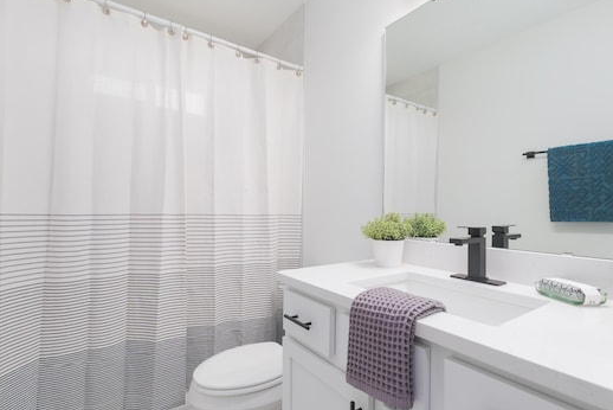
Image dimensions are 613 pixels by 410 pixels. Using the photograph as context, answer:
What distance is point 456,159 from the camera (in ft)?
3.93

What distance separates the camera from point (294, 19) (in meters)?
2.03

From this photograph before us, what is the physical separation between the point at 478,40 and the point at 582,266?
0.83 m

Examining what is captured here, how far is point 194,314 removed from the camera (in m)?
1.64

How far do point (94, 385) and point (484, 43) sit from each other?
2.14 meters

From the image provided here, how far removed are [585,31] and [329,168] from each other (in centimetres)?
114

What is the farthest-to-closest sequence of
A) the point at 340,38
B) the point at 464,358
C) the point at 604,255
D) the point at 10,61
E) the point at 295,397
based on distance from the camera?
the point at 340,38 > the point at 10,61 > the point at 295,397 > the point at 604,255 > the point at 464,358

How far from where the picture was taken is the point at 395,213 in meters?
1.34

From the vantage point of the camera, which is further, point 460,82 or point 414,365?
point 460,82

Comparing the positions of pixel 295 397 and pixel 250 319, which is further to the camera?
pixel 250 319

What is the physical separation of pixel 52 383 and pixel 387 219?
5.12 ft

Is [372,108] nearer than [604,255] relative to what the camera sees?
No

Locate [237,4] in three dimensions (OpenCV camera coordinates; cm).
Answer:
(-42, -124, 195)

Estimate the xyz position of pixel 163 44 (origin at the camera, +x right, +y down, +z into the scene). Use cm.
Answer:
(-72, -81, 159)

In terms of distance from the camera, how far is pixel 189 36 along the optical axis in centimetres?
165

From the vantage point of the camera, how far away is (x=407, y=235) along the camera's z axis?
1250 mm

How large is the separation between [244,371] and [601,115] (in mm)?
1522

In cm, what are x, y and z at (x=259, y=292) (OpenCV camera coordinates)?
(-27, 51, 182)

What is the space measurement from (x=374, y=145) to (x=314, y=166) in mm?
487

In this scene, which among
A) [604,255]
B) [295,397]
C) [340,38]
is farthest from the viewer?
[340,38]

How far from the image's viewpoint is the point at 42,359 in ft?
4.28

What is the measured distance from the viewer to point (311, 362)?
3.14ft

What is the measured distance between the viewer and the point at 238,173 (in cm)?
176
